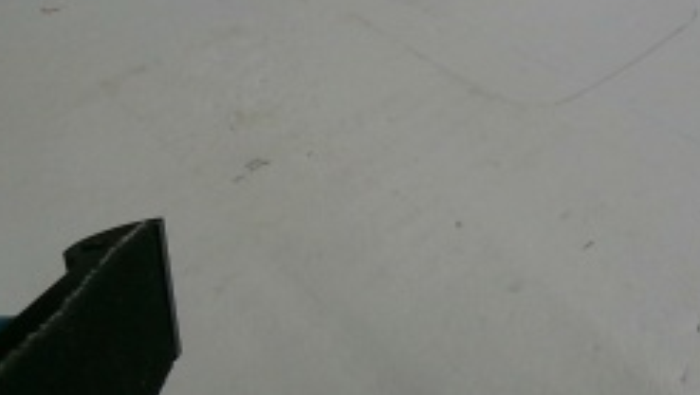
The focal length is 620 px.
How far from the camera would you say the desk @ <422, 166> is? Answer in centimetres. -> 23.5 centimeters
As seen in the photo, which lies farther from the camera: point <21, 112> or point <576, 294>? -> point <21, 112>
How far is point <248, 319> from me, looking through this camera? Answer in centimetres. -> 19.0 centimeters
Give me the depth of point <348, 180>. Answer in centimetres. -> 23.2 centimeters
